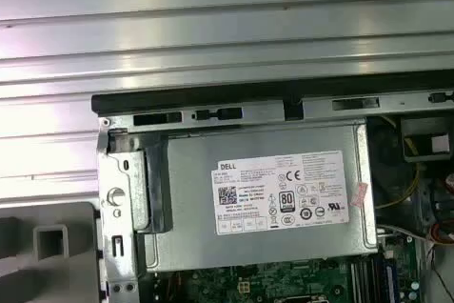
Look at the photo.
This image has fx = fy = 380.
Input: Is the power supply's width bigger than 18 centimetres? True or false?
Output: false
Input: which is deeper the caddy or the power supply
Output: Given the caddy and the power supply, the farther one from the lens is the caddy.
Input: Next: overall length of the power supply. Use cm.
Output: Along its longest axis, the power supply measures 11.5 centimetres.
